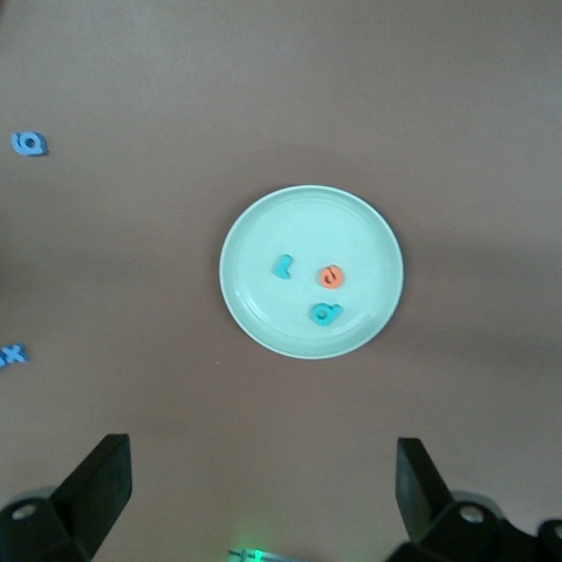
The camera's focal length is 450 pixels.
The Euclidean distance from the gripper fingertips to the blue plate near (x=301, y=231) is 36 centimeters.
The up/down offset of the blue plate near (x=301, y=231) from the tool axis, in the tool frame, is 8 centimeters up.
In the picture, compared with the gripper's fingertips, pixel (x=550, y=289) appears higher.
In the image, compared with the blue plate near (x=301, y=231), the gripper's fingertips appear lower.
